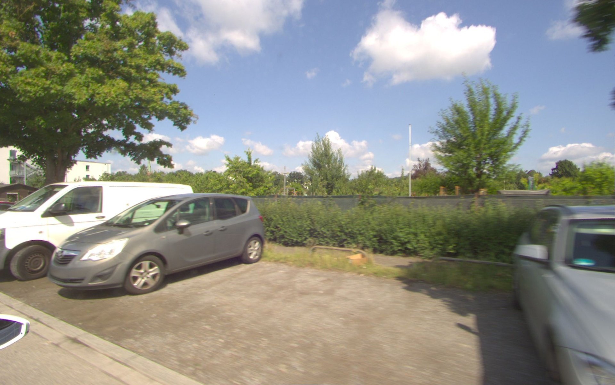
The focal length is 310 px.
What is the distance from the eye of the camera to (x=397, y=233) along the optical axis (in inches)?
319

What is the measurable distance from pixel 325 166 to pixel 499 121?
23812 millimetres

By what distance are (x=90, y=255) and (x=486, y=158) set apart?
10758 mm

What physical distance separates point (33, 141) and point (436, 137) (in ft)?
41.7

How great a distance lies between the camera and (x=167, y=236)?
17.8ft

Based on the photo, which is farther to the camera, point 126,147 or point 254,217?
point 126,147

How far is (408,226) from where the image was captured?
829cm

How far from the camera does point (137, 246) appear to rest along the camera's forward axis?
4975mm

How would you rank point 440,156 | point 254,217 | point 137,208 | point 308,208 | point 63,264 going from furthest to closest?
point 440,156, point 308,208, point 254,217, point 137,208, point 63,264

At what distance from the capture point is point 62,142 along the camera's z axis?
8211 millimetres

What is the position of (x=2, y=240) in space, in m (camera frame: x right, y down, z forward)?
(-5.55, 0.73, 5.71)

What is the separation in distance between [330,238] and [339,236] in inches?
12.7

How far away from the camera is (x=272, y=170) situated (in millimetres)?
21373

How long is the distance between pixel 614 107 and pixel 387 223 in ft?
17.4

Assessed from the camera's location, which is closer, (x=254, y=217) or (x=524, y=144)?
(x=254, y=217)

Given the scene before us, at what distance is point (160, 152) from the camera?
11.4 m

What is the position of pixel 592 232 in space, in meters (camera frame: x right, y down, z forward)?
(2.54, 0.29, 2.81)

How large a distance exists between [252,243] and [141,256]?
268 cm

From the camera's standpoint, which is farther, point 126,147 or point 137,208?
point 126,147

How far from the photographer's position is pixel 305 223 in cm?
965

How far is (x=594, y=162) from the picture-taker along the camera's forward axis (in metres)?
9.16

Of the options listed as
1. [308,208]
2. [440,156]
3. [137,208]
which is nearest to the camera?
[137,208]

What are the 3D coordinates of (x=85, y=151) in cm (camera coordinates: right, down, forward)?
(-675, -136, 952)
